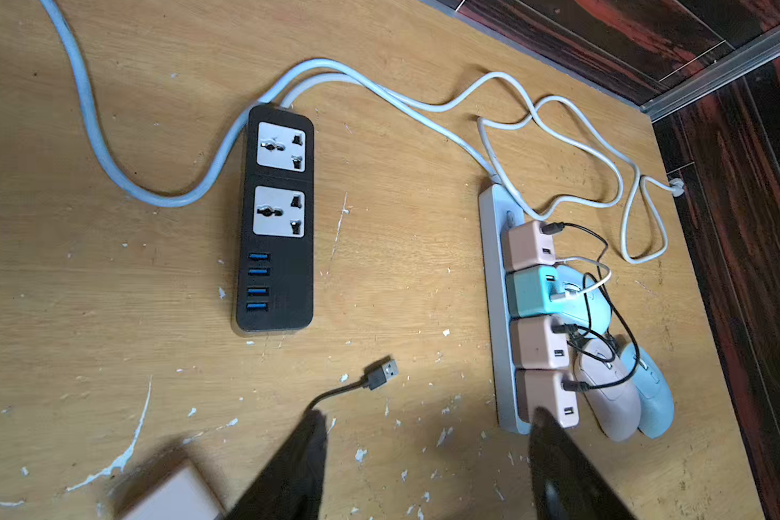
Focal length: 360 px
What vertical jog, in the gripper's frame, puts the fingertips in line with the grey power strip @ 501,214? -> Down: 7.4 cm
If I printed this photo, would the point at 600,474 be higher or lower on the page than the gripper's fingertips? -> Lower
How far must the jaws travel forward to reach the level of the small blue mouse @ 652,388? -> 22.9 cm
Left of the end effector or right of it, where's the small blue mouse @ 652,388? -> Right
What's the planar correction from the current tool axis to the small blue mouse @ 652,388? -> Right: 27.2 cm, down: 26.1 cm
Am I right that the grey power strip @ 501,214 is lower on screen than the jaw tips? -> No
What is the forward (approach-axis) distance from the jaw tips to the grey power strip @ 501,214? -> 27.9 cm
